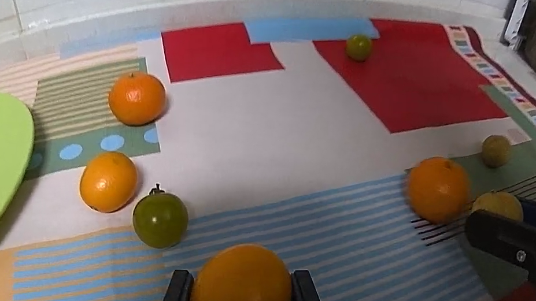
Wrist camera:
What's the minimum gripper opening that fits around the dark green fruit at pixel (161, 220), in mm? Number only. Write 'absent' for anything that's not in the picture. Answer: 28
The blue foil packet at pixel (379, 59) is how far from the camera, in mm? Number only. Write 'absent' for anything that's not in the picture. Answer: absent
